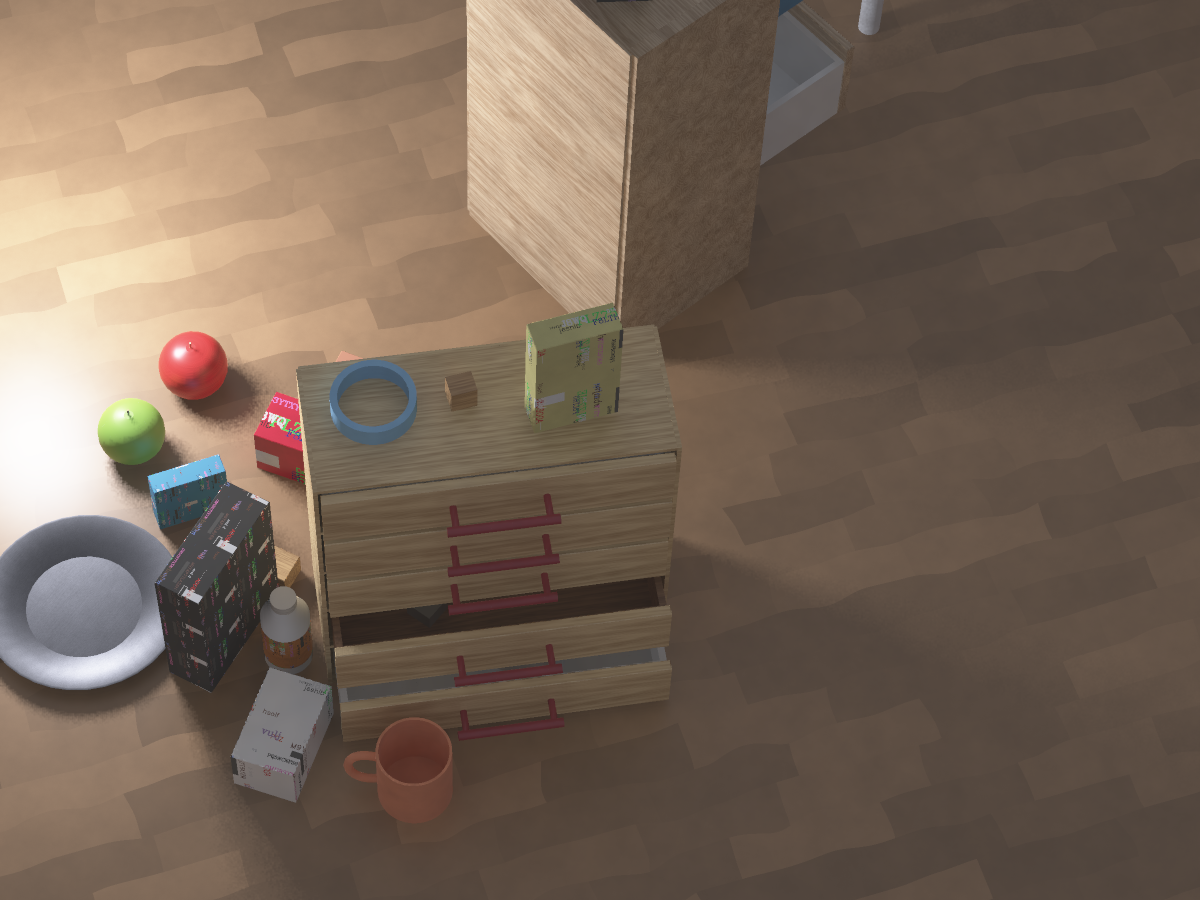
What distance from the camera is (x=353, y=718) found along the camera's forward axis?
3.651 meters

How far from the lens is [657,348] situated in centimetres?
349.4

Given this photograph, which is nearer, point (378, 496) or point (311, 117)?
point (378, 496)

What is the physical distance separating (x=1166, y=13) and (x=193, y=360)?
139.0 centimetres

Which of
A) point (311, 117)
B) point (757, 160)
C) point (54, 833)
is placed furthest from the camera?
point (311, 117)

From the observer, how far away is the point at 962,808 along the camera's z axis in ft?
12.088

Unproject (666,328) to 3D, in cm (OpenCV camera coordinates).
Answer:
(8.2, -15.0, 401.9)

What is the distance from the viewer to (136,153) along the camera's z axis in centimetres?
413.6

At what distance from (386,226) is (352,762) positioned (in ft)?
2.579

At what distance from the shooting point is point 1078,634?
12.495 feet

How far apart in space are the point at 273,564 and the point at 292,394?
11.52 inches

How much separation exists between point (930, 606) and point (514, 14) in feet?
2.769

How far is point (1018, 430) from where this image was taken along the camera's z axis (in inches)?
155.76

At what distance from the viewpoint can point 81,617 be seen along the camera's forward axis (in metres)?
3.774

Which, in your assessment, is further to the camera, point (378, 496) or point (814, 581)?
point (814, 581)

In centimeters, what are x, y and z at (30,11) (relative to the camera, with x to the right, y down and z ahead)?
(-74.4, -57.3, 425.3)

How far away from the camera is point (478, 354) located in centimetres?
348.3

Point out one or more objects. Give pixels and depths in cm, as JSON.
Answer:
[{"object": "bottle", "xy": [286, 631], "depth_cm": 366.8}, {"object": "plate", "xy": [81, 602], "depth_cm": 378.4}]
